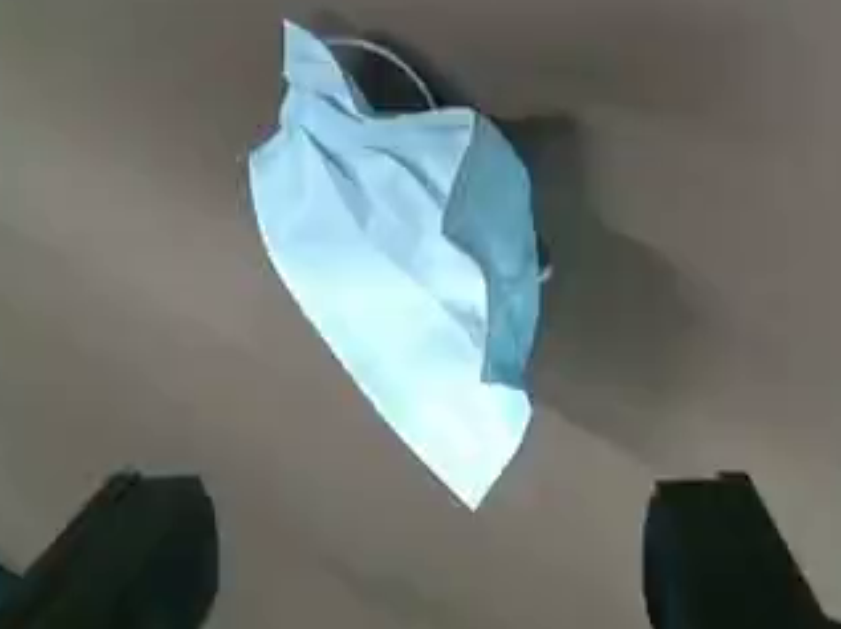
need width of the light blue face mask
14.1 cm.
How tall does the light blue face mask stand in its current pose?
6.4 cm.
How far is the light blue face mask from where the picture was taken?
37.9 cm.
